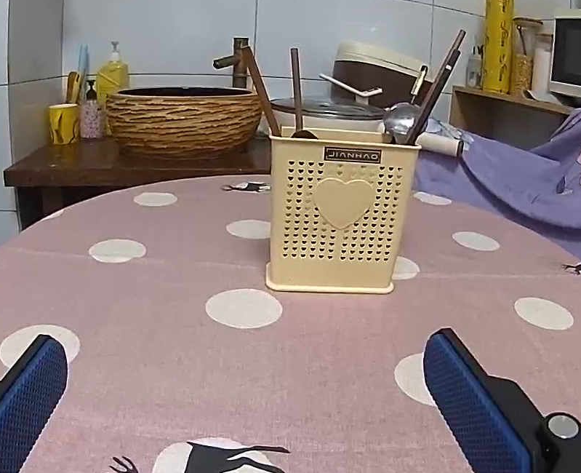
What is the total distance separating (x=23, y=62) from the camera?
33.92 inches

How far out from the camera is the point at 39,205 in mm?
960

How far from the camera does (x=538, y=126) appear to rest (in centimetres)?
121.3

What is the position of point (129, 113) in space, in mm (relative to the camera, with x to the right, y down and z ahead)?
(-341, -261, 884)

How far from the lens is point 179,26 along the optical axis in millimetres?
1187

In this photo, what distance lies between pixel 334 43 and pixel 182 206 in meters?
0.893

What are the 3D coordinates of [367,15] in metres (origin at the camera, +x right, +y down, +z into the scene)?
(0.259, -0.693, 1.282)

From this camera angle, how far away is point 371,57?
1120 mm

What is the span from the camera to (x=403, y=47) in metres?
1.344

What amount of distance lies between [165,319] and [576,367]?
378mm

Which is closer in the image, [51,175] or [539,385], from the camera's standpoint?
[539,385]

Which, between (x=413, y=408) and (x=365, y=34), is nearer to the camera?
(x=413, y=408)

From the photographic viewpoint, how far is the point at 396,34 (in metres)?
1.323

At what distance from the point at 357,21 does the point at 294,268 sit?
1117 millimetres

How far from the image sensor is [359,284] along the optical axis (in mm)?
454

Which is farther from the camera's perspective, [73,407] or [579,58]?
[579,58]

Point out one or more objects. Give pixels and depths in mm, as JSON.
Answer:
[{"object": "cream utensil holder", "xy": [339, 220], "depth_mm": 423}, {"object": "ladle", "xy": [401, 118], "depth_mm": 441}, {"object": "pink dotted table", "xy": [175, 373], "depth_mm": 316}]

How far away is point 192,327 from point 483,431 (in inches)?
12.65
